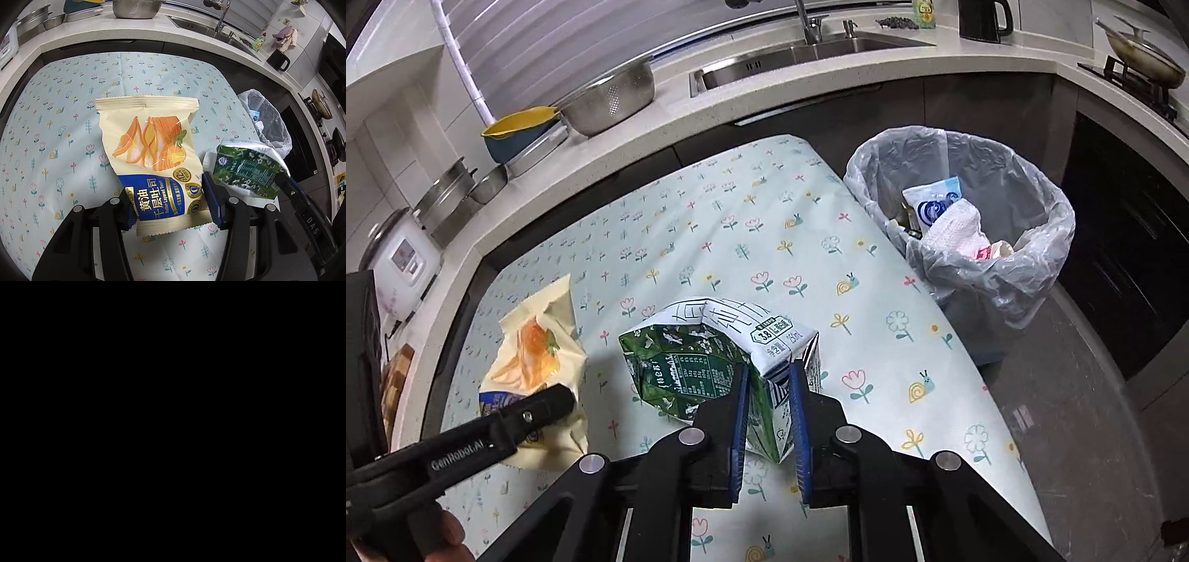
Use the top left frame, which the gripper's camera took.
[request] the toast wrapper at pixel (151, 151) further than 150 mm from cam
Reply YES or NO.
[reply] NO.
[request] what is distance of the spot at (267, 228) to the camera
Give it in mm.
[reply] I'd estimate 48 mm.
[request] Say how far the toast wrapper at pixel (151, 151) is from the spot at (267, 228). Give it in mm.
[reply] I get 106 mm.
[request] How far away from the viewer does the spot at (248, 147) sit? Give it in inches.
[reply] Approximately 5.8 in.
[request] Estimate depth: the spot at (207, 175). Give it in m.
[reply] Roughly 0.108 m from the viewpoint.
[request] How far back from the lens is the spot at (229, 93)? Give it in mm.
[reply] Roughly 349 mm from the viewpoint.
